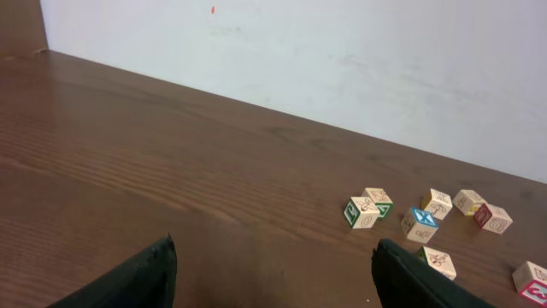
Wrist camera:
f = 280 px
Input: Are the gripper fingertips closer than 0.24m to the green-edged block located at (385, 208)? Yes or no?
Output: No
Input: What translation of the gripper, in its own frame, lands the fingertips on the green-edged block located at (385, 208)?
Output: 0.146m to the right, 0.155m down, 0.230m forward
